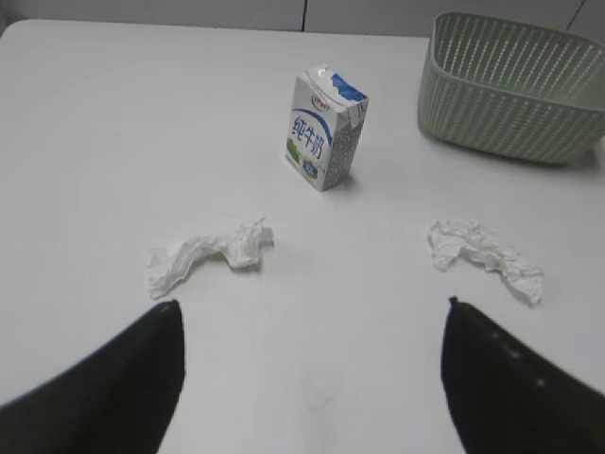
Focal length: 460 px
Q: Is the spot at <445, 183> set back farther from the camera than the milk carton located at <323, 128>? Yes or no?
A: yes
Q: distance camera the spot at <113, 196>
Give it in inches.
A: 17.0 in
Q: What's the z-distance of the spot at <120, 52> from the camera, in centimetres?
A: 58.2 cm
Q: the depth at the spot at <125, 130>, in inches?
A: 19.3 in
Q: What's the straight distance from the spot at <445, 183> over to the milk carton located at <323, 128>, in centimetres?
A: 15.7 cm
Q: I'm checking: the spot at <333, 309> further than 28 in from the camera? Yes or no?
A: no
